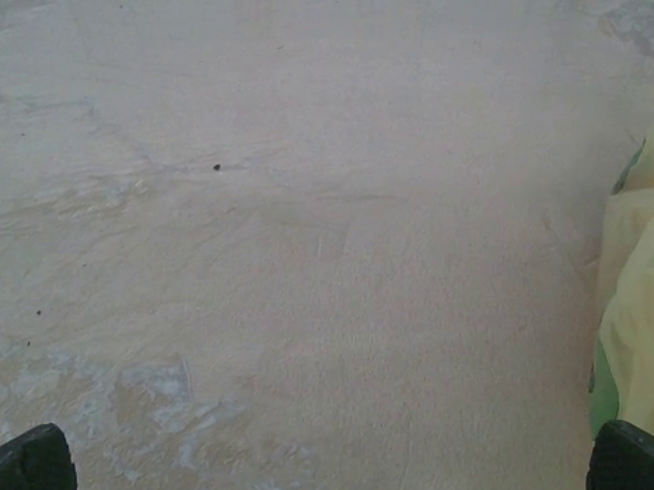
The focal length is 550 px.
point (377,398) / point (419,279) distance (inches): 2.0
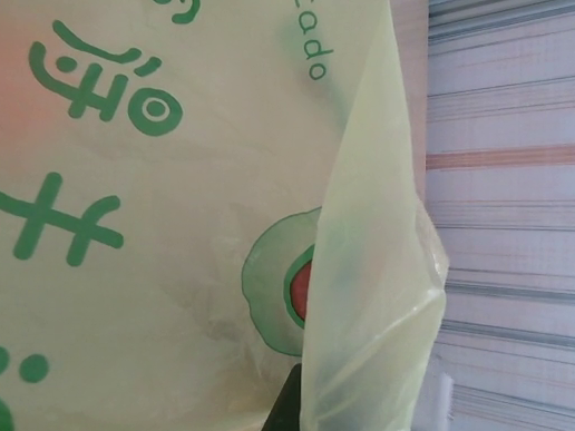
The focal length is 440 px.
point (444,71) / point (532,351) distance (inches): 19.7
